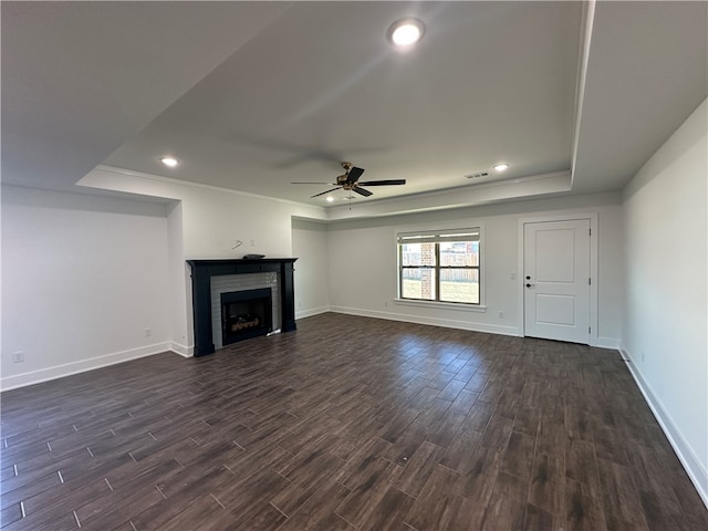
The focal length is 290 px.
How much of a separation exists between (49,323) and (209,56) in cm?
446

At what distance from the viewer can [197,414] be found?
2.87 meters

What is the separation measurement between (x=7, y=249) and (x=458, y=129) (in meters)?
5.39

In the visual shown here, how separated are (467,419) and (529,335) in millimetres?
3278

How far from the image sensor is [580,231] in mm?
4719

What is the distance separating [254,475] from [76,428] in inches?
76.6

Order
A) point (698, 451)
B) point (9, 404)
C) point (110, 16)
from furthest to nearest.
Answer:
point (9, 404)
point (698, 451)
point (110, 16)

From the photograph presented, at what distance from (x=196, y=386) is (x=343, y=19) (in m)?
3.81

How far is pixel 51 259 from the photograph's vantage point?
12.6 ft

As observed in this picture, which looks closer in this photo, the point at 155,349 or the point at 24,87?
the point at 24,87

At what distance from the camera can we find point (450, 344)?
492 centimetres

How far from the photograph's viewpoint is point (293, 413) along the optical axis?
2848mm

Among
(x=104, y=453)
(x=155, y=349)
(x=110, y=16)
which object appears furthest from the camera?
(x=155, y=349)

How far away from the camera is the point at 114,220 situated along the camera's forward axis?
438 centimetres

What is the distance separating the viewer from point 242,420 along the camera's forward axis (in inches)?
107

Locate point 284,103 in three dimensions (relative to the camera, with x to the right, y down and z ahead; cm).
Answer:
(-54, -127, 229)

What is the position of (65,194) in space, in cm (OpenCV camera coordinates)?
(-387, -96, 394)

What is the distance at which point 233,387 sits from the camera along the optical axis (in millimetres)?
3439

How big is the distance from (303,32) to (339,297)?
21.8 ft

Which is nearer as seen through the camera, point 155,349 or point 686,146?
point 686,146

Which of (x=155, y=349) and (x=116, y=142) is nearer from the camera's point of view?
(x=116, y=142)

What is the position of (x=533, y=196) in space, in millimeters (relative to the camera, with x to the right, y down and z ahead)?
(2931, -1127, 4781)

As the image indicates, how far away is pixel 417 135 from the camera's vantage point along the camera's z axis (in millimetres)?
2979
